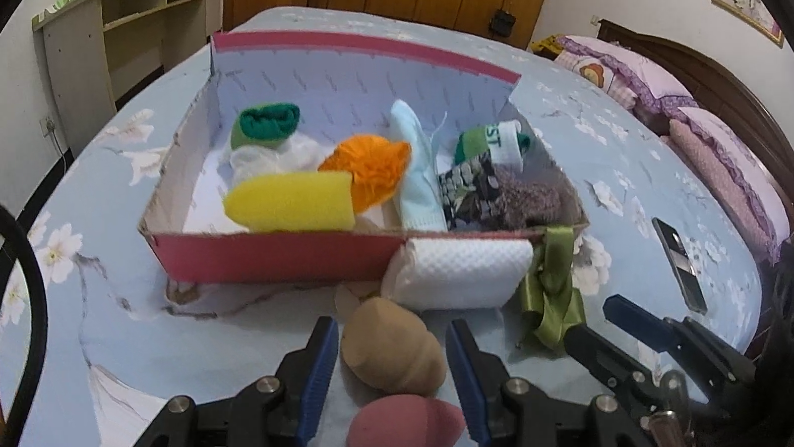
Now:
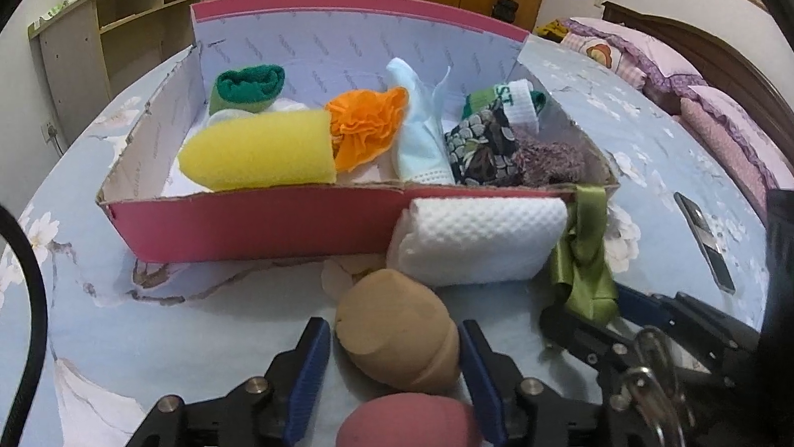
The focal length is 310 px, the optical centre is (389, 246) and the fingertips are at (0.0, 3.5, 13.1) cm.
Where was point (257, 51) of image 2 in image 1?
[272, 83]
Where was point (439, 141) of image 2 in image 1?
[435, 187]
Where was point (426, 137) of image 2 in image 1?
[424, 186]
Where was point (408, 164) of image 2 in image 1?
[408, 209]
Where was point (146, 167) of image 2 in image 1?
[177, 195]
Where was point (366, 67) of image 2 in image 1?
[371, 103]
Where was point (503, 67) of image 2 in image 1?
[495, 105]
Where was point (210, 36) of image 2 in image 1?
[228, 65]
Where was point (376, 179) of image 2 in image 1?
[380, 217]
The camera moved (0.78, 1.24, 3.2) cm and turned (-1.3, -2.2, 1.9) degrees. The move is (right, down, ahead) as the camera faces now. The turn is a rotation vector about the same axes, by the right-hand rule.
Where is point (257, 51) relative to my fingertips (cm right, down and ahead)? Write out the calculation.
In image 1: (272, 83)
Lens distortion: too large to triangulate
Estimated depth ~ 18.9 cm
Right of the camera ~ -10.2 cm
Down from the camera ~ -15.1 cm
Offset = (right, down, depth) - fingertips = (-10.2, -15.1, 18.9) - (0.0, 3.5, 13.1) = (-10.2, -18.6, 5.8) cm
Between the fingers? no
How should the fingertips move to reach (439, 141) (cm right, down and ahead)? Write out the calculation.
In image 1: (435, 187)
Lens distortion: too large to triangulate
Estimated depth ~ 14.2 cm
Right of the camera ~ 2.4 cm
Down from the camera ~ -5.1 cm
Offset = (right, down, depth) - fingertips = (2.4, -5.1, 14.2) - (0.0, 3.5, 13.1) = (2.4, -8.6, 1.1) cm
Between the fingers? no
